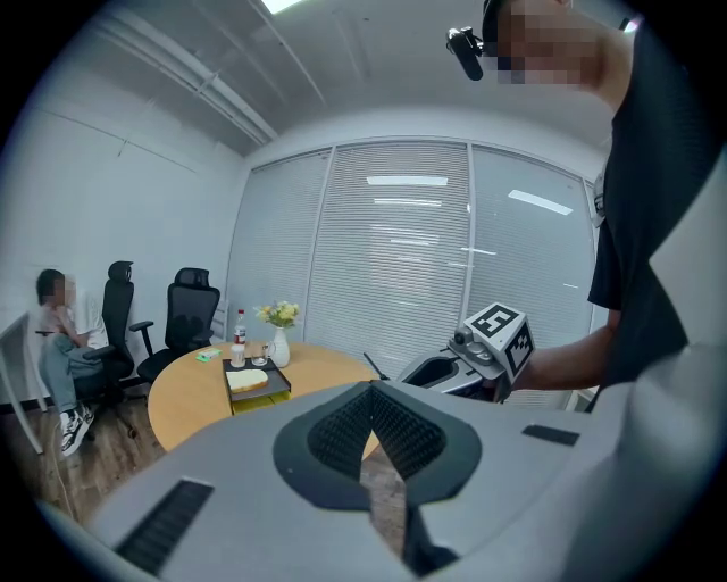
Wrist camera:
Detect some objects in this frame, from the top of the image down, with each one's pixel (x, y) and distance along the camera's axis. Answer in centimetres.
- yellow flower bouquet: [281, 314], 76.5 cm
- plastic bottle: [240, 331], 81.6 cm
- white flower vase: [281, 357], 74.3 cm
- white cup: [237, 360], 53.1 cm
- black tray: [278, 382], 53.8 cm

